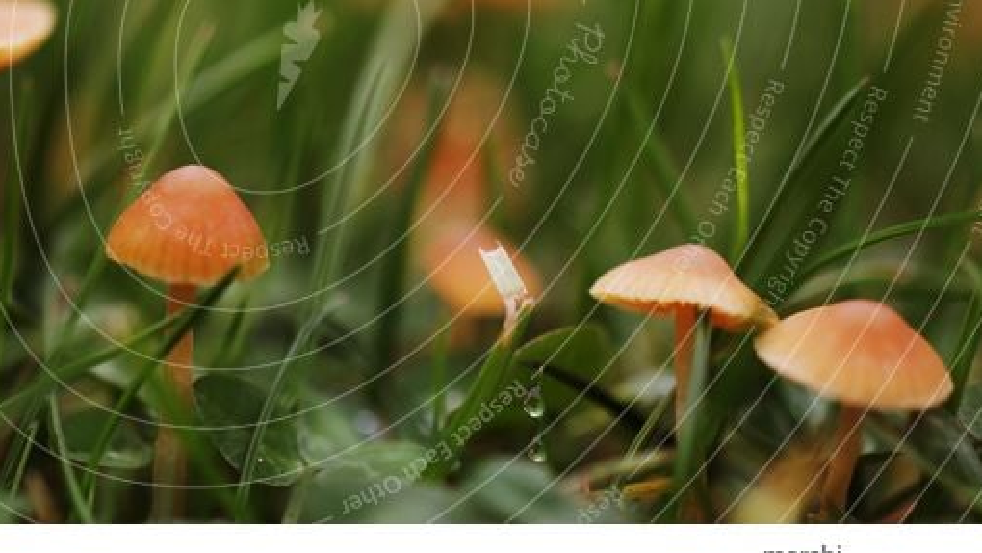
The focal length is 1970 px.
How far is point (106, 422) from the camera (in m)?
0.162
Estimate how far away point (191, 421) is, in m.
0.164
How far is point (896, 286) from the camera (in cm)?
18.0
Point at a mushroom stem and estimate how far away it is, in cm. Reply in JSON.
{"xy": [166, 432], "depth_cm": 16.3}
